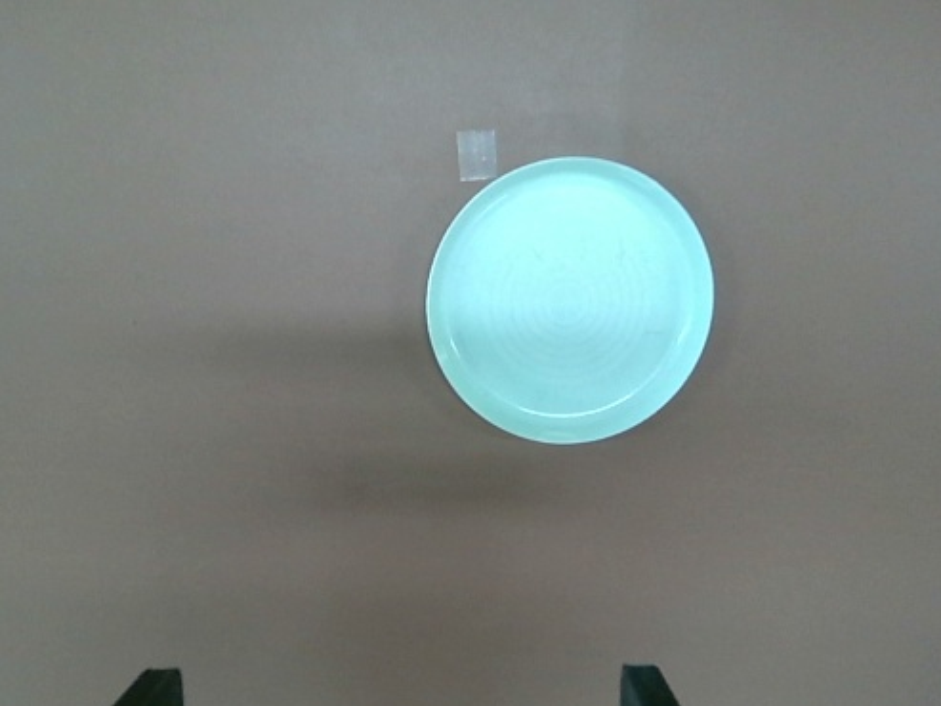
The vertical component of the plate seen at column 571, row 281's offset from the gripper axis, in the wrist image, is 11 cm up.
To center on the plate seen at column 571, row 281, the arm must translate right.
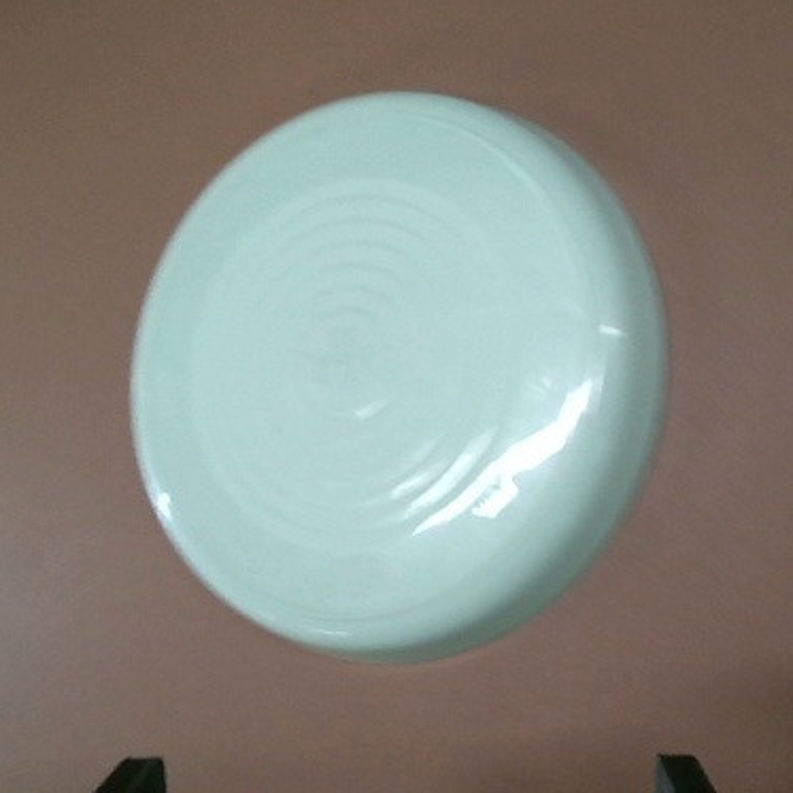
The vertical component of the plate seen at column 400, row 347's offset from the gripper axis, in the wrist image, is 9 cm up.
